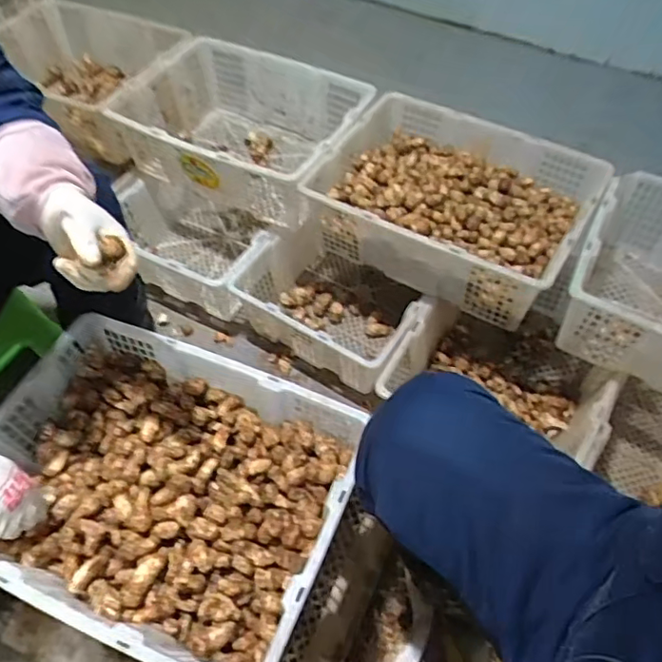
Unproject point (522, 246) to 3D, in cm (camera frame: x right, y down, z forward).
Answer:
(35.9, -15.8, 105.2)

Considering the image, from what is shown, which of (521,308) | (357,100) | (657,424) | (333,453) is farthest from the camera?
(357,100)

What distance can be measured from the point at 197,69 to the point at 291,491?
1120mm

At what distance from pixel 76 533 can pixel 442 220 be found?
2.649 feet

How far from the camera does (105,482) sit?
781 mm

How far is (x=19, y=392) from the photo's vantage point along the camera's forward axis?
796 millimetres

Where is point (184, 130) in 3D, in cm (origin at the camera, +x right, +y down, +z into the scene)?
(-38.6, -52.9, 148.6)

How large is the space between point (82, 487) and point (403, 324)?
0.625 m

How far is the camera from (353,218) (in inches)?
41.45

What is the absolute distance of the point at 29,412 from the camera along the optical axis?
807 millimetres

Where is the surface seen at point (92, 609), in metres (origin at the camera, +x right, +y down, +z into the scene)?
(-0.287, 0.336, 0.678)

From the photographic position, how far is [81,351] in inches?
34.48

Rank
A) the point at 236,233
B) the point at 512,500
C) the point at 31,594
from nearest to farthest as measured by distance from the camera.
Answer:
the point at 512,500, the point at 31,594, the point at 236,233

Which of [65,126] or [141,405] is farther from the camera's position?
[65,126]

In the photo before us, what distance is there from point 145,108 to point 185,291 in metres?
0.462

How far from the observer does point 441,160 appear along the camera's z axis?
121.4 centimetres

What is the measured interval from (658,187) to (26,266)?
3.627 ft

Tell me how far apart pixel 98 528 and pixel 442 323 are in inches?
29.78

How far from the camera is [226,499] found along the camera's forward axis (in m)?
0.770

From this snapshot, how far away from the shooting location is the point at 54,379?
82.8cm

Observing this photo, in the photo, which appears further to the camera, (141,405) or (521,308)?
(521,308)

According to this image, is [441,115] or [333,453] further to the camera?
[441,115]

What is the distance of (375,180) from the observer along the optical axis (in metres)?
1.158
